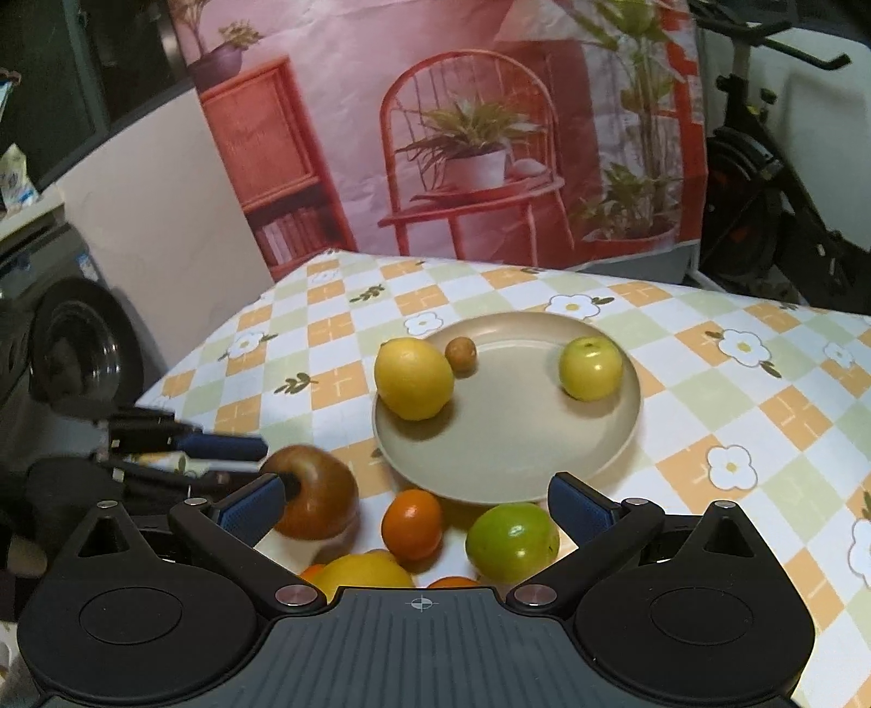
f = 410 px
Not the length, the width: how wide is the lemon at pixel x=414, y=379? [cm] 5.5 cm
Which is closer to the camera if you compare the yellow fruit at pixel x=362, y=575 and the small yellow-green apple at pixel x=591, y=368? the yellow fruit
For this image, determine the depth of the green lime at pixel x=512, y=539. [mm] 179 mm
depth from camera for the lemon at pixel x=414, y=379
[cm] 28.1 cm
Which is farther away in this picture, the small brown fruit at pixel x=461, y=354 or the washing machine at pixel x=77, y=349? the washing machine
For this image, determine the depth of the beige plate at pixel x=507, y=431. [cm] 28.2 cm
